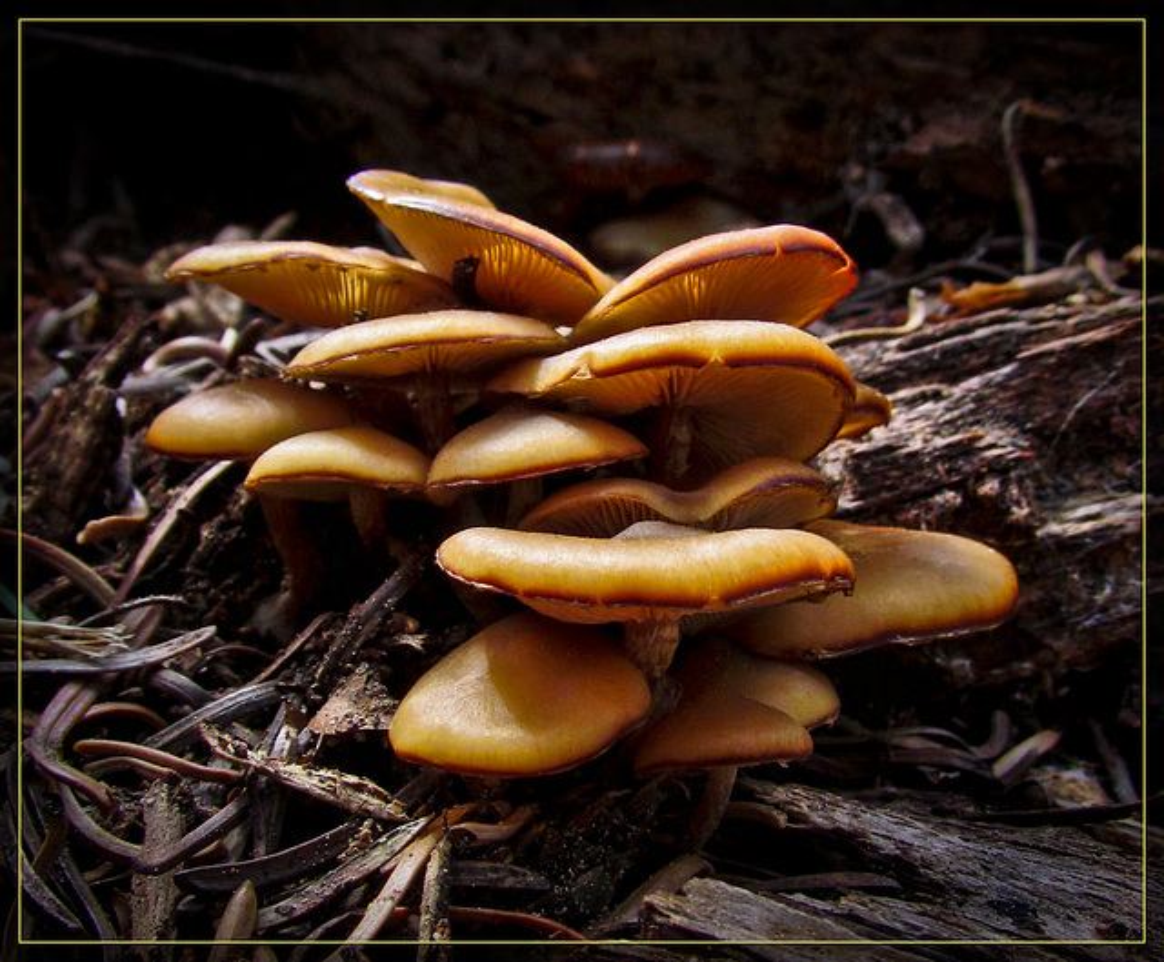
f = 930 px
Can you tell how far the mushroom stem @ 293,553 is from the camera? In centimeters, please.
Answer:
I'd say 11.4 cm.
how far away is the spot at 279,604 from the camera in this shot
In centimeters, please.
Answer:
Around 11.6 cm.
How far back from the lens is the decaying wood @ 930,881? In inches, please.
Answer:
About 3.7 in from the camera.
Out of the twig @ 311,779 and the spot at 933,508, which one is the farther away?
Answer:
The spot at 933,508 is further away.
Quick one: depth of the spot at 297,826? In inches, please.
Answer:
About 3.7 in from the camera.
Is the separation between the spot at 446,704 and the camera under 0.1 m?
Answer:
Yep
